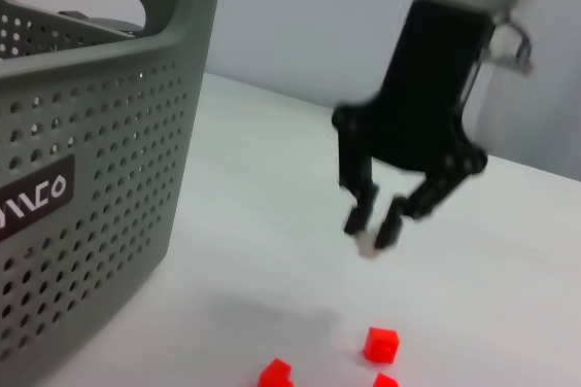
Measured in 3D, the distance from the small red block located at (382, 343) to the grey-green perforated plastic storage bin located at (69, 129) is 211 mm.
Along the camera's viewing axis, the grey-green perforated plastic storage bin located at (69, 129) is 242 mm out.
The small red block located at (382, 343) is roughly 17 mm across.
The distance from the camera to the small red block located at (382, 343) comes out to 349 mm.
